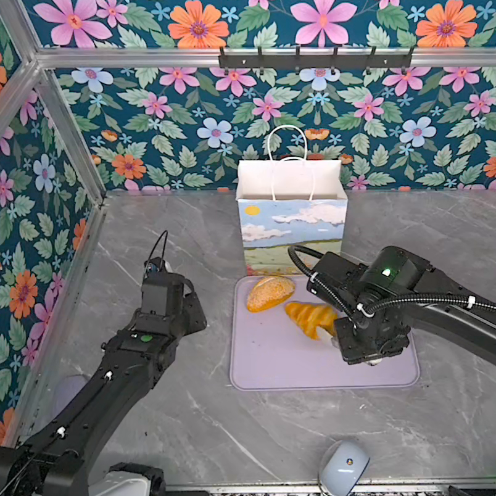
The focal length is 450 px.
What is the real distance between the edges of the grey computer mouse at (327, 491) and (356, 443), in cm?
8.6
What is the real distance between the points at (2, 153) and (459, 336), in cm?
89.1
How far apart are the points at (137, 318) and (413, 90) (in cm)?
77.4
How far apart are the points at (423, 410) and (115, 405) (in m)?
0.59
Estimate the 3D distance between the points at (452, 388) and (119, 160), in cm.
97.0
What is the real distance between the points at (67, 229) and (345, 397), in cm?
79.4
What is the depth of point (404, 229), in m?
1.15
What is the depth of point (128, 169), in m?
1.22
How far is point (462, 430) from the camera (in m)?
0.85
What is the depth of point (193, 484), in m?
0.80
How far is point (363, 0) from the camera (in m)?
0.87
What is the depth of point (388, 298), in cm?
51.8
